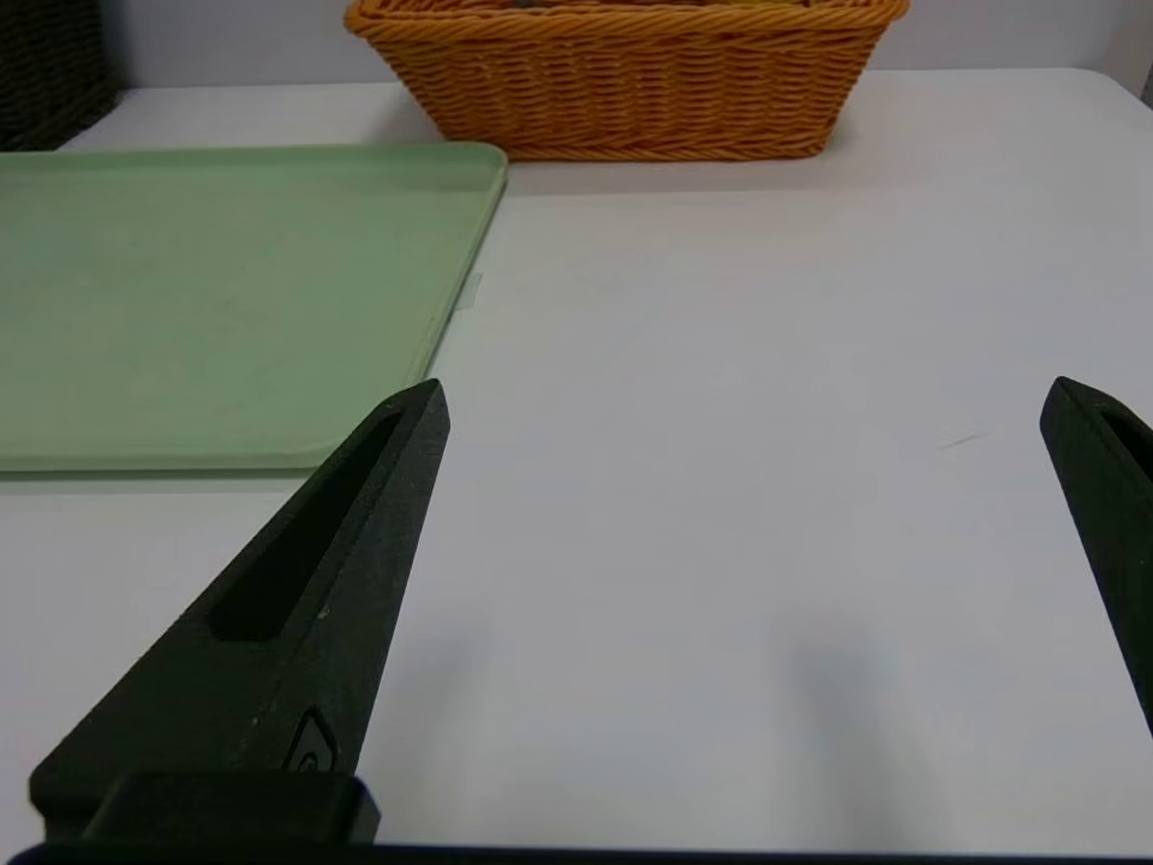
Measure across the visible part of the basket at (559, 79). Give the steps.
True size ≈ 24.4 cm
Edges: (401, 80), (855, 80)
Apparent size = 855 - 401 = 454 px
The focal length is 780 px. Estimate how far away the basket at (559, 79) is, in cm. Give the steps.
Depth = focal length × true size / apparent size = 780 × 24.4 / 454 = 41.9 cm
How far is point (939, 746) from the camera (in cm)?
18.9
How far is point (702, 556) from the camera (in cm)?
23.6
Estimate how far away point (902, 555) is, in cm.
23.4
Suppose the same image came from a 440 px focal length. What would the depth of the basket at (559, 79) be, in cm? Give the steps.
Depth = focal length × true size / apparent size = 440 × 24.4 / 454 = 23.6 cm
